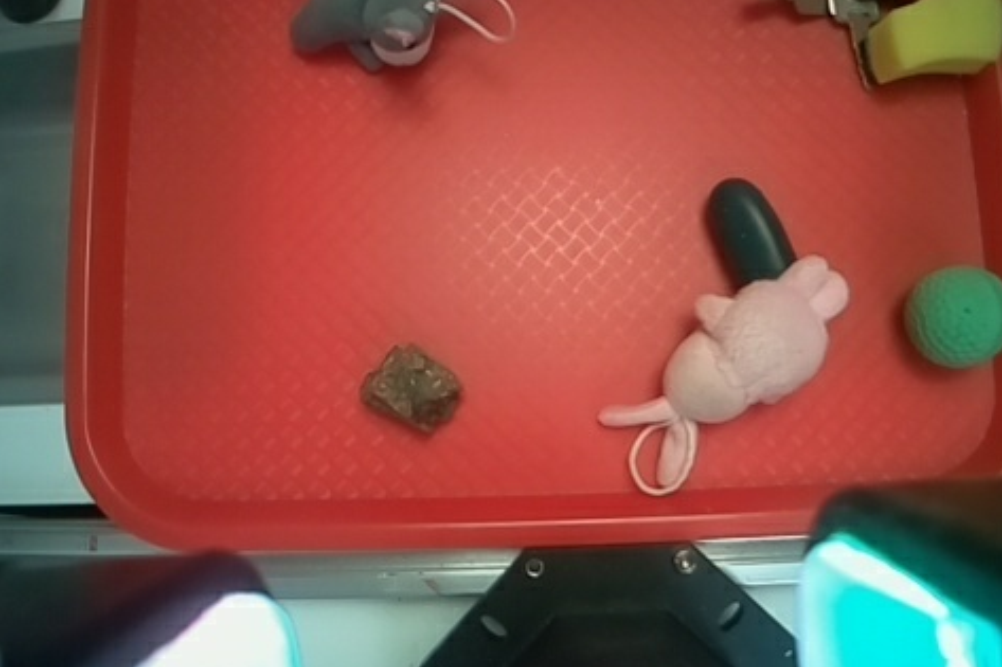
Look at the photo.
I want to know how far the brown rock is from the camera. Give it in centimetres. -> 28.4 cm
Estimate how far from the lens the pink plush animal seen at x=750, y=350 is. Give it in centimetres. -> 27.1 cm
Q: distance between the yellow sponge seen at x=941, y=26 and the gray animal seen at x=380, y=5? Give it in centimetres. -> 22.9 cm
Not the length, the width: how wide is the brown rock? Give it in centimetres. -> 3.6 cm
